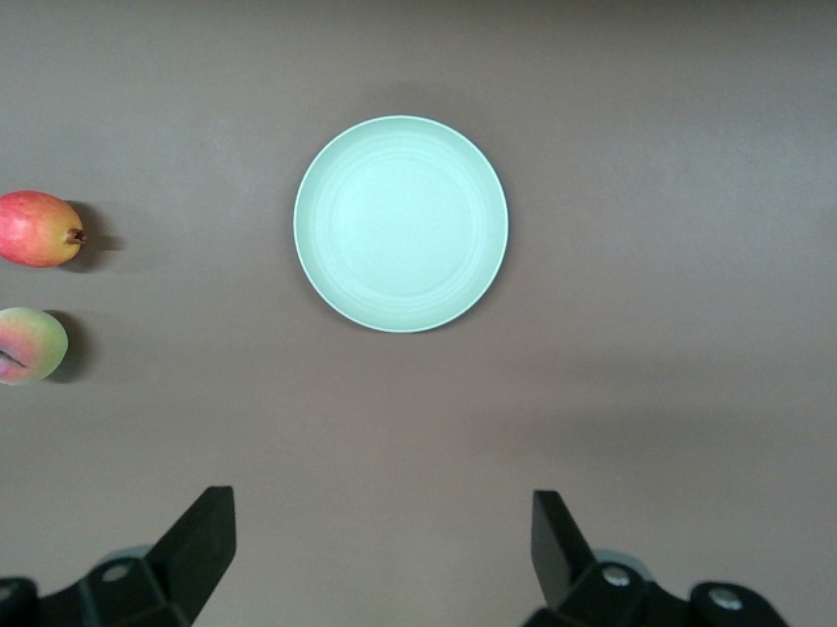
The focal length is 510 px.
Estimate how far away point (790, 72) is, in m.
0.53
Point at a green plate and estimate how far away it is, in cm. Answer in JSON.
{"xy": [402, 222], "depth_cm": 55.2}
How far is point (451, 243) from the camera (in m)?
0.55
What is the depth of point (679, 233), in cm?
55.3
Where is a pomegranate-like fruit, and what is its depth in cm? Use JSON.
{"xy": [38, 229], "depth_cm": 49.8}
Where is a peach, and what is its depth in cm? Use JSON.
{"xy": [29, 342], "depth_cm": 51.8}
